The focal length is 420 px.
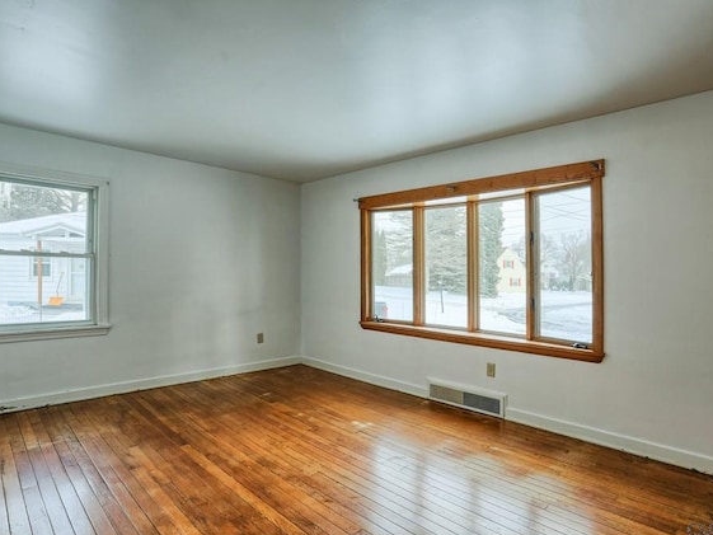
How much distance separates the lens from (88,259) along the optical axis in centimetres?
420

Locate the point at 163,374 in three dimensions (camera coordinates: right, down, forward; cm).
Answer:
(-210, 116, 461)

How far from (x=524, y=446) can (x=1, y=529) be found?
10.3 feet

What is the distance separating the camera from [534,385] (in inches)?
138

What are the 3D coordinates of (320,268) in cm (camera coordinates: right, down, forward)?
(-47, 2, 560)

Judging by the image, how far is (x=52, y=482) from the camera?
2552mm

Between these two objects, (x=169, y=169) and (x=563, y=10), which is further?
(x=169, y=169)

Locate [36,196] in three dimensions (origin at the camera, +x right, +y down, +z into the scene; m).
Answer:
(-2.96, -0.66, 3.95)

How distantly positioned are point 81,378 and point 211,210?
2.18m

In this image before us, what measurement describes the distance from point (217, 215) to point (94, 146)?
139 cm

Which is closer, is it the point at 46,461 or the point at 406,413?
the point at 46,461

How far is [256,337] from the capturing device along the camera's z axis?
17.7ft

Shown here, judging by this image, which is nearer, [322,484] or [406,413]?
[322,484]

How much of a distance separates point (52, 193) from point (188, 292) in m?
1.59

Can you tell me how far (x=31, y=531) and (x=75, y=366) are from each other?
2309 millimetres

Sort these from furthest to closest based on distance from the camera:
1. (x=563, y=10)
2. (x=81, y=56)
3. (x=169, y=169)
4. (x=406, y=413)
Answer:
(x=169, y=169)
(x=406, y=413)
(x=81, y=56)
(x=563, y=10)

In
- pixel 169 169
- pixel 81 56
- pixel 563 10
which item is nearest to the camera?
pixel 563 10

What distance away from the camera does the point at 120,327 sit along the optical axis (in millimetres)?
4328

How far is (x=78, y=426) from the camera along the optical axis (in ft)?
11.3

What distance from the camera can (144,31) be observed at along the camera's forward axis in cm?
217

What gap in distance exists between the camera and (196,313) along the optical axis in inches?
192

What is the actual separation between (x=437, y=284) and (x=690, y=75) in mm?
2660

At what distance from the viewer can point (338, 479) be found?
2.60 meters
